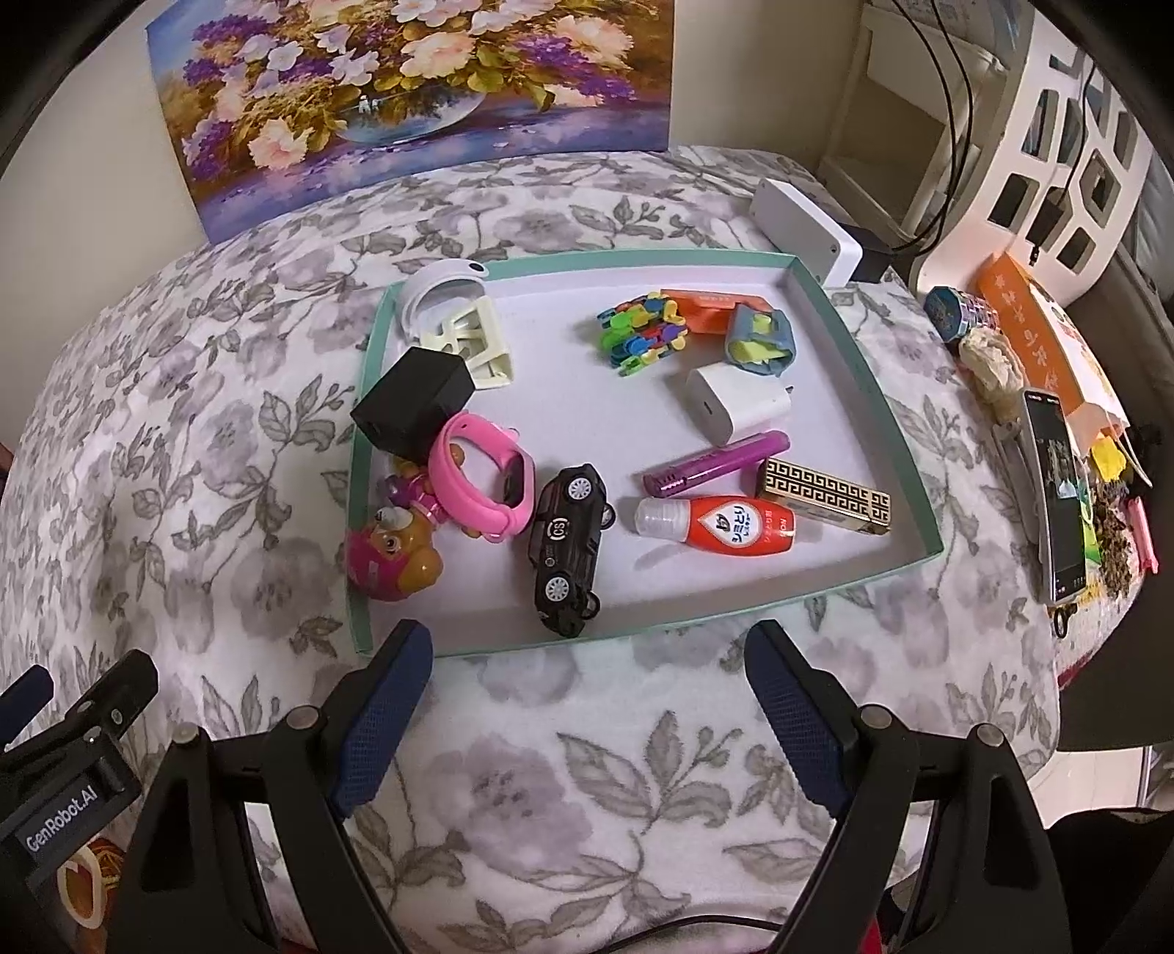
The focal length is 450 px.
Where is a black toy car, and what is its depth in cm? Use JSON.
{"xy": [567, 534], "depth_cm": 18.5}
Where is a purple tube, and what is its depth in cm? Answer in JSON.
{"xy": [716, 463], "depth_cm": 21.5}
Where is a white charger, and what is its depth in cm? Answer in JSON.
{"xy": [731, 401], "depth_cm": 21.4}
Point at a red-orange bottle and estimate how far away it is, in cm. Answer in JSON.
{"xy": [723, 530], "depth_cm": 19.8}
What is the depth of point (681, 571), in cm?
21.0
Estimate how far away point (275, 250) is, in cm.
33.6
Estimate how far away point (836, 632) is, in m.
0.20
